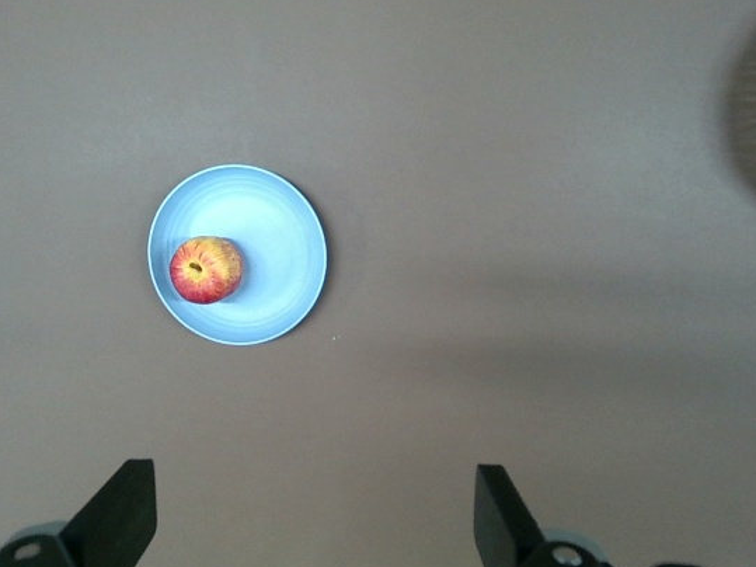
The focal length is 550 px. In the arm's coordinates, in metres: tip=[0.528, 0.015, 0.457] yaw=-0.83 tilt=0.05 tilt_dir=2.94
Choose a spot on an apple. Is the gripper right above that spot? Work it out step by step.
Apple: pixel (208, 263)
Spot straight below the gripper: (359, 295)
Gap right in the image ≈ -0.154 m
Gap up in the image ≈ 0.046 m
Image right, in the arm's axes = (cos(yaw), sin(yaw)) = (cos(-0.83), sin(-0.83)) = (0.675, -0.738)
Image up, in the arm's axes = (-sin(yaw), cos(yaw)) = (0.738, 0.675)
Move = gap right × image right + gap up × image up = -0.154 × (0.675, -0.738) + 0.046 × (0.738, 0.675) = (-0.070, 0.145) m
New position = tip + move = (0.528, 0.015) + (-0.070, 0.145) = (0.458, 0.160) m
Length of the move = √((-0.070)² + 0.145²) = 0.161 m
Lined up (within 0.02 m)? 0.161 ≥ 0.02, so no
